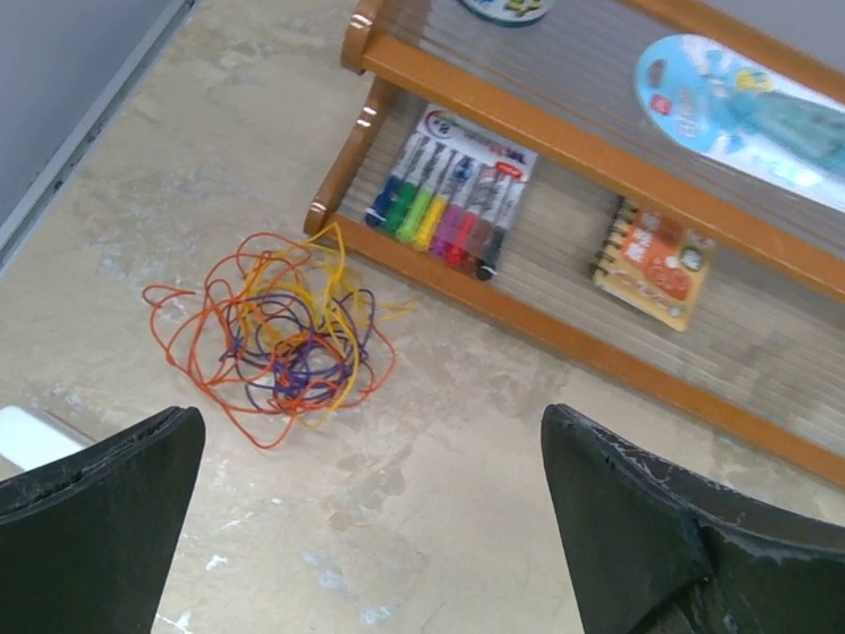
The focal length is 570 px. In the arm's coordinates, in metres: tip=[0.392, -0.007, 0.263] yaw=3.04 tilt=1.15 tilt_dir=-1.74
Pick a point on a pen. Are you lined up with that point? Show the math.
Pen: at (408, 155)
Where the gripper would land if it went straight down: (327, 472)
Offset right in the image ≈ 0.048 m
Offset up in the image ≈ 0.225 m
Image right, in the arm's axes = (cos(yaw), sin(yaw)) = (cos(3.04), sin(3.04)) = (-0.995, 0.101)
Image up, in the arm's axes = (-sin(yaw), cos(yaw)) = (-0.101, -0.995)
Move = offset right * image right + offset up * image up = 0.048 * (-0.995, 0.101) + 0.225 * (-0.101, -0.995) = (-0.070, -0.219) m
Goal = tip + move = (0.392, -0.007) + (-0.070, -0.219) = (0.322, -0.226) m
Length of the move = sqrt((-0.070)^2 + (-0.219)^2) = 0.230 m
Lined up (within 0.02 m)? 0.230 >= 0.02, so no
